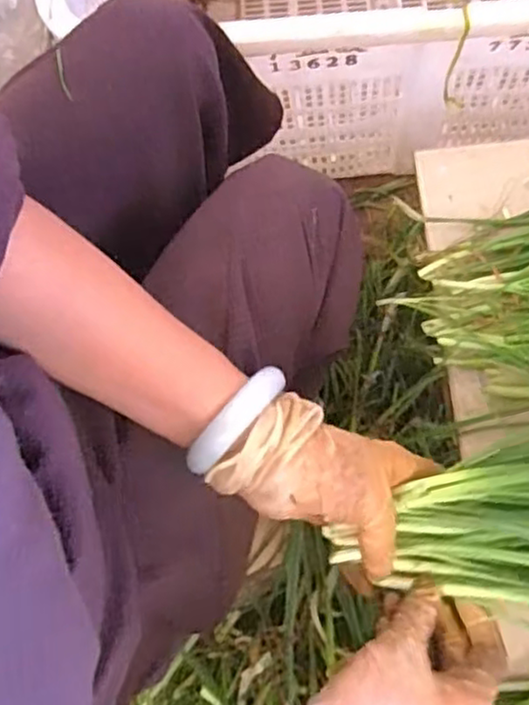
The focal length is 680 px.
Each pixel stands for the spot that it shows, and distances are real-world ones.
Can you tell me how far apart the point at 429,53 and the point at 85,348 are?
42.1 centimetres

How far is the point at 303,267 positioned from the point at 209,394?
0.399 feet

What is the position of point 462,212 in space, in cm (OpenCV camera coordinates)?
(17.4, -12.3, 57.3)

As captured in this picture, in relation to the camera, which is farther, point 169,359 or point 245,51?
point 245,51

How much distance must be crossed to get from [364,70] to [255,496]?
408 mm

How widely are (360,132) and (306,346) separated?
0.36 meters

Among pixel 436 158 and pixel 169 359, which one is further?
pixel 436 158

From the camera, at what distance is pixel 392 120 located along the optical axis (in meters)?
0.69

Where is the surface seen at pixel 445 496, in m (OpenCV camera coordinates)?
(0.104, 0.078, 0.403)

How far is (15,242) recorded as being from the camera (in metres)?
0.33

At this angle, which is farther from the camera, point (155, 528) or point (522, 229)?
point (522, 229)

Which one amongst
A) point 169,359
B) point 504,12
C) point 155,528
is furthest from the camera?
point 504,12

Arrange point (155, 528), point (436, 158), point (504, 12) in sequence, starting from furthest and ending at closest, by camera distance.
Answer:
point (436, 158) → point (504, 12) → point (155, 528)

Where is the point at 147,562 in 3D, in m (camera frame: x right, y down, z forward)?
(-0.060, 0.107, 0.401)

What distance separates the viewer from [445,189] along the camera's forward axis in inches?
22.76

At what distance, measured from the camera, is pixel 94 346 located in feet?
1.13

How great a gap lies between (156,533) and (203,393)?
0.313ft

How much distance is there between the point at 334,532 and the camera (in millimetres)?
416

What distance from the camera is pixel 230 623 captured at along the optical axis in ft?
2.30

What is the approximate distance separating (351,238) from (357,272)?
0.02 m

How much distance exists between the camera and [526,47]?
0.56 metres

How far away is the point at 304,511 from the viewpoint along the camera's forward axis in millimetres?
377

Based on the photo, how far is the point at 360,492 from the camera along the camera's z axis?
36.7 centimetres
